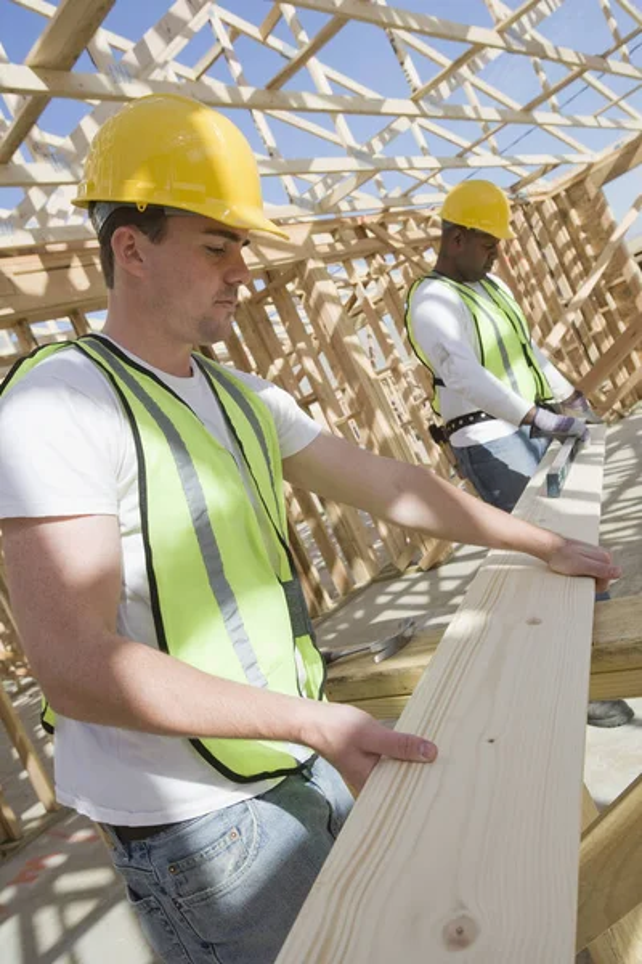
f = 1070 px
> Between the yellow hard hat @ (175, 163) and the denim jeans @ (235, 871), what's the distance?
104 centimeters.
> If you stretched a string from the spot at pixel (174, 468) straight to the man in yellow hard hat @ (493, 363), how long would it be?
201 centimeters.
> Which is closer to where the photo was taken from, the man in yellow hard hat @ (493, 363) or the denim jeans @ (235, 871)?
The denim jeans.
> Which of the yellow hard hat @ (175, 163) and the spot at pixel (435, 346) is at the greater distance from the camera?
The spot at pixel (435, 346).
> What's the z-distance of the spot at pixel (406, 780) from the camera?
125 centimeters.
